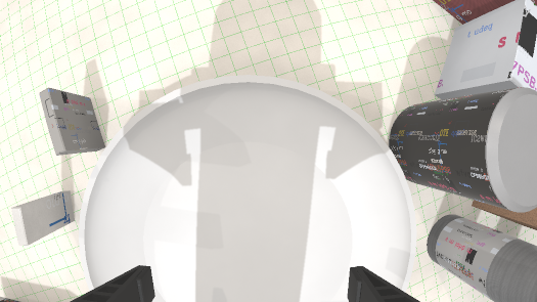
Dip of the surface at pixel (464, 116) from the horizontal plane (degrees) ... 90
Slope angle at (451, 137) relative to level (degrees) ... 90
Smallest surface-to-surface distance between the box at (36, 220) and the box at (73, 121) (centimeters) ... 4
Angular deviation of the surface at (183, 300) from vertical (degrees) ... 90
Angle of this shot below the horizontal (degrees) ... 85
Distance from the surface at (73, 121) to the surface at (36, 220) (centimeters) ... 7
